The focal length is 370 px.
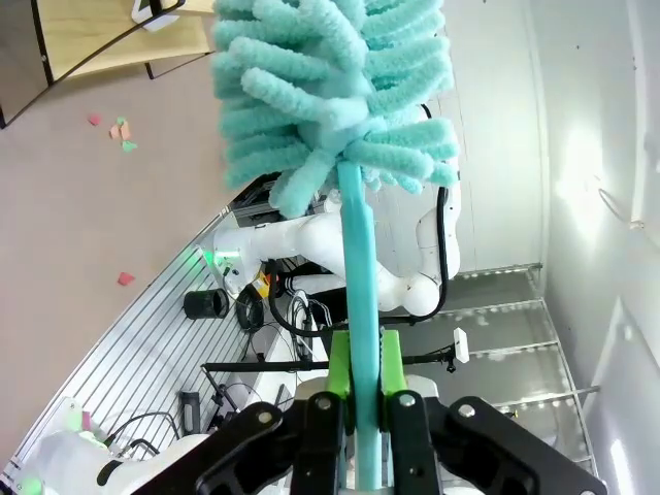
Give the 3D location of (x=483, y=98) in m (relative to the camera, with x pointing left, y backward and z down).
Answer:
(-1.367, -2.985, -1.398)

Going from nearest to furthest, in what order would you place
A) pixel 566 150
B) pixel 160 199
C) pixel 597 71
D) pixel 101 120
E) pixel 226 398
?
pixel 101 120 < pixel 160 199 < pixel 226 398 < pixel 597 71 < pixel 566 150

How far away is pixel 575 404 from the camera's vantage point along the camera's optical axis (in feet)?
8.530

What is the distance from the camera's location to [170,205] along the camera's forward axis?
718mm

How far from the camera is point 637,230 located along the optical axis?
175.0cm

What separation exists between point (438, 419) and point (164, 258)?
0.695 m

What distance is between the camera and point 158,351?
2.186ft

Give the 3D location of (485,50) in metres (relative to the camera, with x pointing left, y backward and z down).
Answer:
(-1.354, -2.762, -1.792)

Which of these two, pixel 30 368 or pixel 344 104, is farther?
pixel 30 368

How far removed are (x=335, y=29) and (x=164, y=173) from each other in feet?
2.321

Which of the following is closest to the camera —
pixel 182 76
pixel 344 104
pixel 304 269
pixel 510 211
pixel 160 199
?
pixel 344 104

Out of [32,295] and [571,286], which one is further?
[571,286]

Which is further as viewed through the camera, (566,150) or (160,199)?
(566,150)

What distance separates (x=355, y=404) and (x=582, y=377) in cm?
346.7

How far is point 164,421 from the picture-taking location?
2.140 ft

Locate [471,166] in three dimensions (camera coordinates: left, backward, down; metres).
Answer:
(-1.329, -3.311, -0.823)

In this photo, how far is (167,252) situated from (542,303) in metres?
3.904

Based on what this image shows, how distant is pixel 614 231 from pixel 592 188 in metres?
0.423

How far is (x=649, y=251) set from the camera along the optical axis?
5.331ft

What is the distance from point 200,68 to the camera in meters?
0.824

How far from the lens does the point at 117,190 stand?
0.576 m

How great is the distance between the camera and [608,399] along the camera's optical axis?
2.093 meters

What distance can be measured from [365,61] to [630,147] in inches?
97.98
